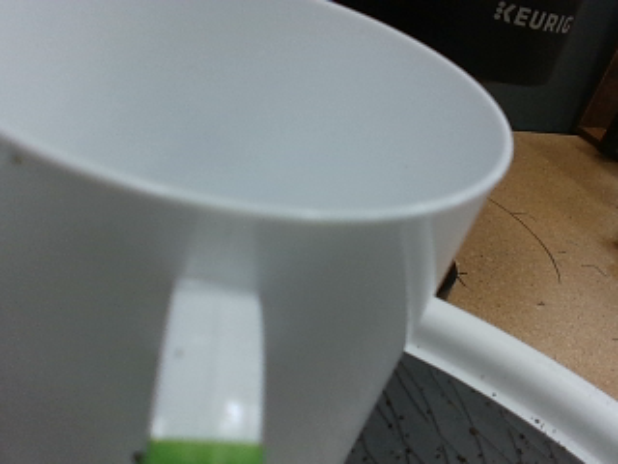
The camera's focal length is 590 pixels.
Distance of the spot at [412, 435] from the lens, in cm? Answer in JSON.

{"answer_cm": 14.1}

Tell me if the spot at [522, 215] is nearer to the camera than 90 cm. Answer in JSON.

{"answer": true}

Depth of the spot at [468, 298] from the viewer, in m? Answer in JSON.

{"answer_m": 0.511}

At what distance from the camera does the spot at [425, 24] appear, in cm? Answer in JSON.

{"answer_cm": 34.7}

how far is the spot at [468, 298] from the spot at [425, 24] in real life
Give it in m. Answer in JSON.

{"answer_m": 0.251}

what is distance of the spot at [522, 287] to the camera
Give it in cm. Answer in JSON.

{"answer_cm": 54.8}

